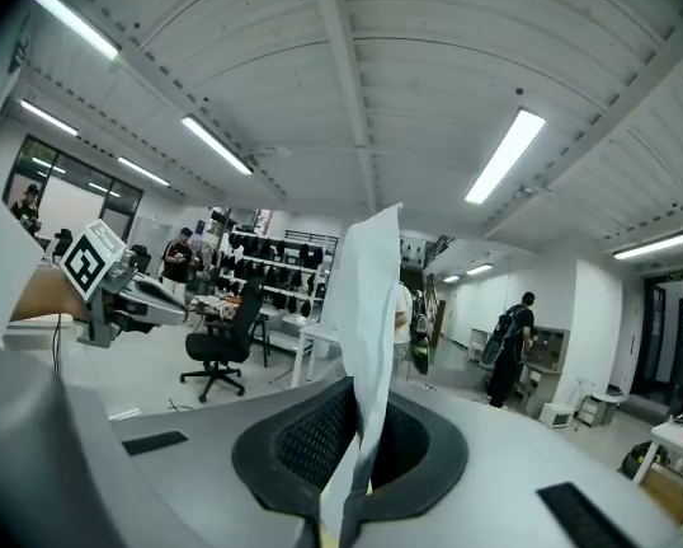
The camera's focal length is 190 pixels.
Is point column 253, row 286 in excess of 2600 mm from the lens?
No.

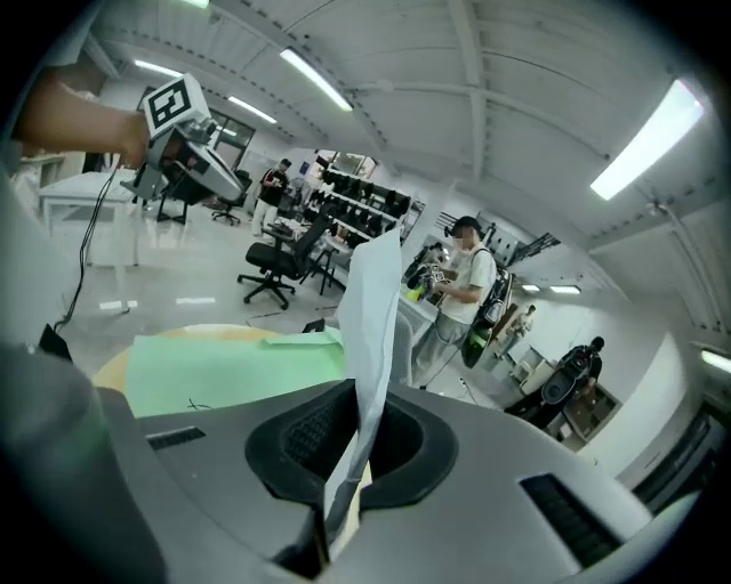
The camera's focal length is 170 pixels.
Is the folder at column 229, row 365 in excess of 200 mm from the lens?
Yes.

